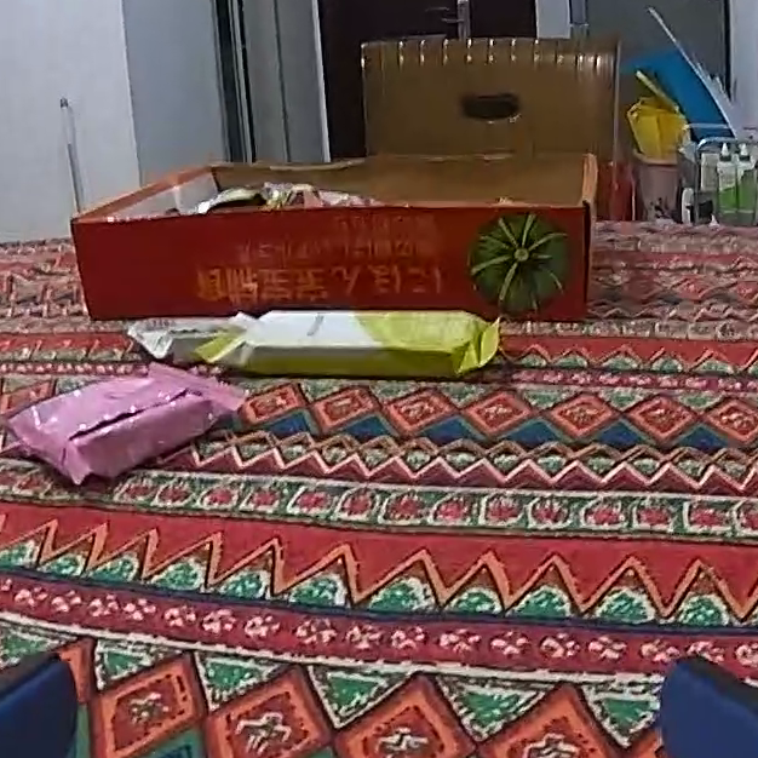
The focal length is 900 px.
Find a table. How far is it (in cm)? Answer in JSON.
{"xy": [492, 546], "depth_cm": 29.9}
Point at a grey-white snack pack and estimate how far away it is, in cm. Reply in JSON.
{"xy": [177, 337], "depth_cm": 48.1}
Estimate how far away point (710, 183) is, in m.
1.918
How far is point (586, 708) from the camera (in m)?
0.224
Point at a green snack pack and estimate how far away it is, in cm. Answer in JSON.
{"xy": [371, 343], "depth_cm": 44.2}
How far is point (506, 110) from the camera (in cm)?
129.3
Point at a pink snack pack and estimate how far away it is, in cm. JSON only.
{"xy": [122, 425], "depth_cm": 36.2}
